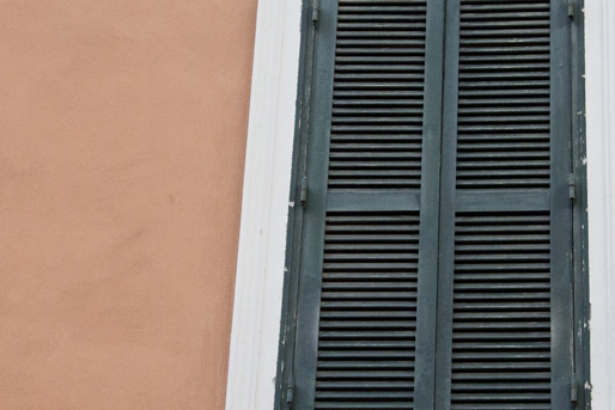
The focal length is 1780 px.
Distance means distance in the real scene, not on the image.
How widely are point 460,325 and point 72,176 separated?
1.47m

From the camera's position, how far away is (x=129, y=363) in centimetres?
594

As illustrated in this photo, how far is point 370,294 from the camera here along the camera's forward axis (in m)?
5.98

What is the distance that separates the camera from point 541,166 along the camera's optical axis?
609cm

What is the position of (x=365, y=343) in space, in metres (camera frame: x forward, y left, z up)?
(5.90, -0.19, -0.46)

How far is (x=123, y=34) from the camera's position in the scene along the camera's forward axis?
652cm

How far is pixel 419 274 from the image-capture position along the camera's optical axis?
598 centimetres

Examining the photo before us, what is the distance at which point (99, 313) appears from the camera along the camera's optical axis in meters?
6.04

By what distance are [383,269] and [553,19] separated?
44.1 inches

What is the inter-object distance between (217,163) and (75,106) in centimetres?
58

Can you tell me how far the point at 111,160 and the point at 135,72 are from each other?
0.36 m

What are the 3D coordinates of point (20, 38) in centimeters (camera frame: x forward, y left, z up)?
(657, 105, 61)

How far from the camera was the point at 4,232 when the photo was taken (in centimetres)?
623

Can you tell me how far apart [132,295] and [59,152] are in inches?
25.0

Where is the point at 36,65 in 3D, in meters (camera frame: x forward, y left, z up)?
(6.51, 0.98, 0.51)

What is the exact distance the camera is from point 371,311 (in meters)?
5.97

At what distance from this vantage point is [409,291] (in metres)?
5.98

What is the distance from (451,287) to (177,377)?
951 mm
